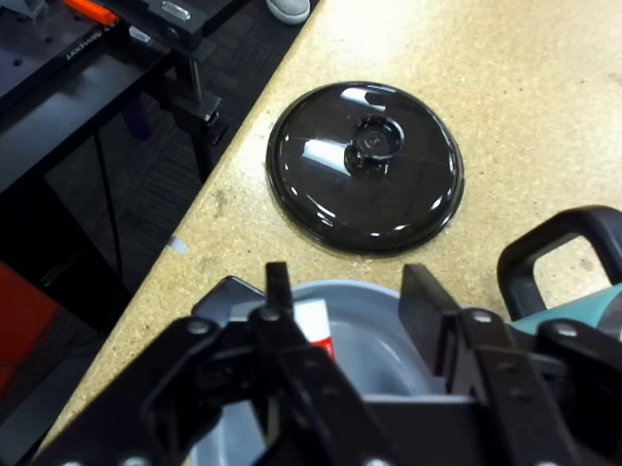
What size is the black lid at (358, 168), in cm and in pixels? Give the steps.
Physical size ≈ 12.2 cm
Endpoints: (265, 168), (463, 168)
Apparent size = 463 - 265 = 198 px
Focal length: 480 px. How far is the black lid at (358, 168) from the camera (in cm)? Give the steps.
Depth = focal length · physical size / apparent size = 480 · 12.2 / 198 = 29.6 cm
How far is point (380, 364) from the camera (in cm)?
24.5
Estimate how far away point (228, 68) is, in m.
1.261
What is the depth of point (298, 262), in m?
0.275
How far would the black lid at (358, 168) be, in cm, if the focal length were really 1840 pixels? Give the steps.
Depth = focal length · physical size / apparent size = 1840 · 12.2 / 198 = 113.4 cm
